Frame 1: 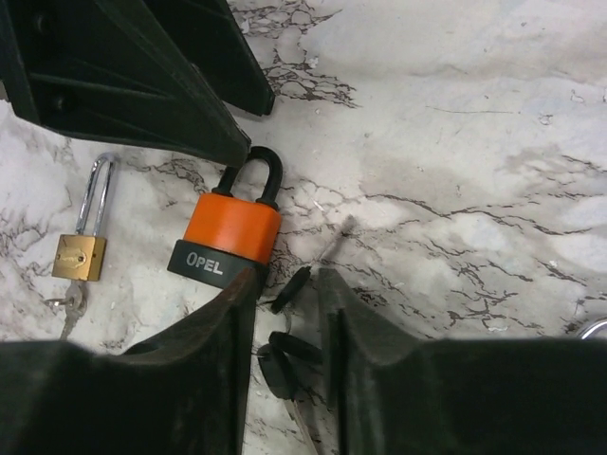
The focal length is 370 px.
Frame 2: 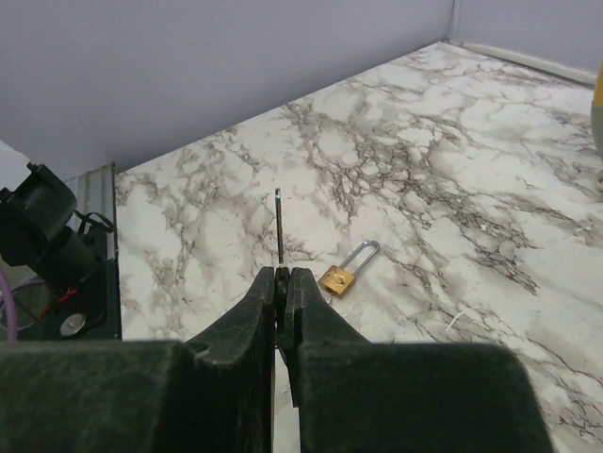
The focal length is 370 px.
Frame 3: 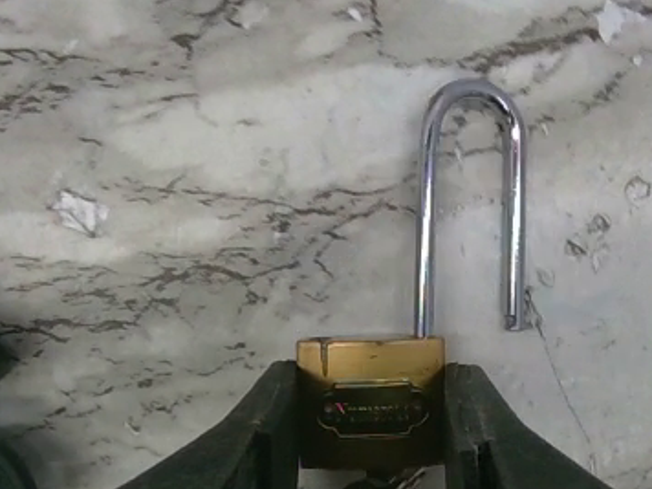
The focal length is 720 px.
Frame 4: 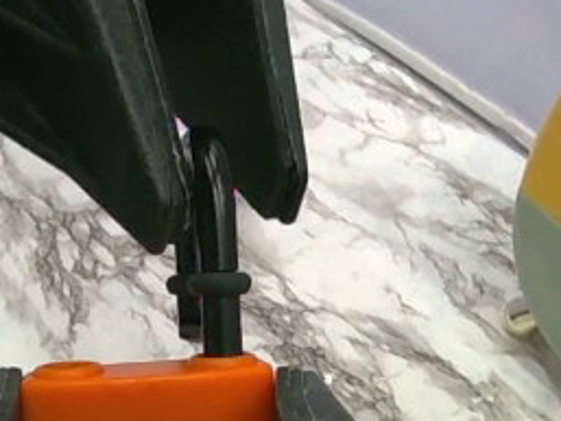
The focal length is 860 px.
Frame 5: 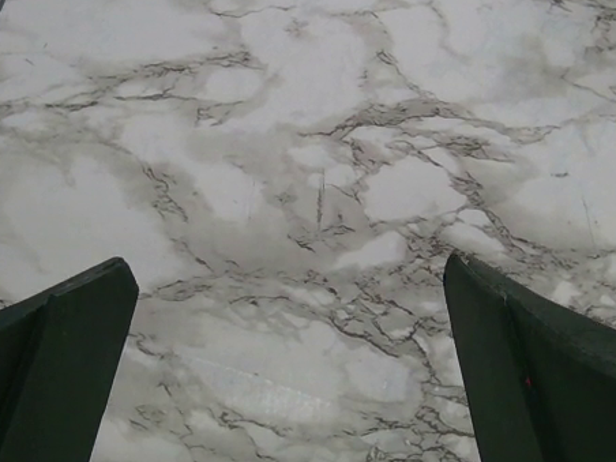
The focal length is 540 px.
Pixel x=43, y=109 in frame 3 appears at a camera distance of 16 cm.
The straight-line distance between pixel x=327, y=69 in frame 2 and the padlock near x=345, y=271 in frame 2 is 52 cm.
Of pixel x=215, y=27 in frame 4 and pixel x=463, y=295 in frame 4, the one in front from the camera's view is pixel x=215, y=27 in frame 4.
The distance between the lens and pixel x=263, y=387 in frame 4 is 14 cm.
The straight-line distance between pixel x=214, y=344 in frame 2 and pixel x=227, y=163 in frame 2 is 56 cm.
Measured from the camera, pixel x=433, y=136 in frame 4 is 72 cm away.
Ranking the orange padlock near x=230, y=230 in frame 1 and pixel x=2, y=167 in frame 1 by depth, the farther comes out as pixel x=2, y=167 in frame 1.
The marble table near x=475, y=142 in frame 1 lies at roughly 16 cm from the camera.
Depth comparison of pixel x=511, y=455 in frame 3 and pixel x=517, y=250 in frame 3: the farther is pixel x=517, y=250 in frame 3.
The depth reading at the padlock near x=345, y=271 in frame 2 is 38 cm.
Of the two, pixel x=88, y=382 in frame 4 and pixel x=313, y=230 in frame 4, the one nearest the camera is pixel x=88, y=382 in frame 4.
